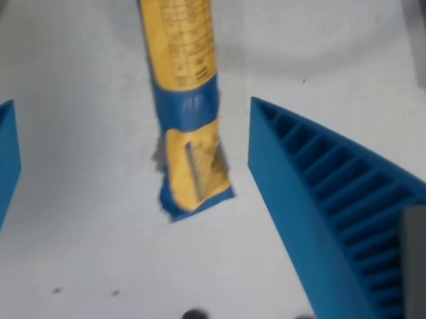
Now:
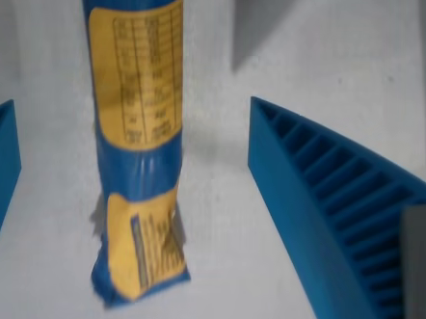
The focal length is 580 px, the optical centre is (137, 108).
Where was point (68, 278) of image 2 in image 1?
[140, 208]
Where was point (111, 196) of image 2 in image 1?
[168, 131]
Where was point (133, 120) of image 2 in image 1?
[180, 68]
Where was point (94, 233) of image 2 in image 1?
[157, 169]
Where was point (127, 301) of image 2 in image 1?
[188, 212]
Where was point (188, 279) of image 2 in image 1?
[234, 195]
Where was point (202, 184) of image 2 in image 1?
[238, 121]
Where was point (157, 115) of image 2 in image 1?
[198, 62]
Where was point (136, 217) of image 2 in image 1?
[189, 143]
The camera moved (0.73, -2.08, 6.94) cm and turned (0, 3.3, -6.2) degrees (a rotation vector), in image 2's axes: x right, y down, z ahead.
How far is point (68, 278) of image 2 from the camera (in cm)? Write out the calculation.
Same point in image 1: (140, 208)
Lens distortion: small
Without the rotation = (140, 208) rotated by (0, -3.3, 6.2) degrees = (96, 206)
Parallax in y = 206 − 278 = -72 px
Pixels from centre = 206 − 108 = 98 px
Depth = (focal length × move down − pixels from centre × move ahead) ÷ parallax = (580 × (-2.08) − 98 × 6.94) ÷ (-72) = (-1206.4 − 680.12) ÷ (-72) = -1886.52 ÷ (-72) = 26.2 cm
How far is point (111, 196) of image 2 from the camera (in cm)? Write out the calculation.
Same point in image 1: (168, 131)
Lens distortion: small
Without the rotation = (168, 131) rotated by (0, -3.3, 6.2) degrees = (132, 132)
Parallax in y = 132 − 196 = -64 px
Pixels from centre = 132 − 108 = 24 px
Depth = (focal length × move down − pixels from centre × move ahead) ÷ parallax = (580 × (-2.08) − 24 × 6.94) ÷ (-64) = (-1206.4 − 166.56) ÷ (-64) = -1372.96 ÷ (-64) = 21.5 cm
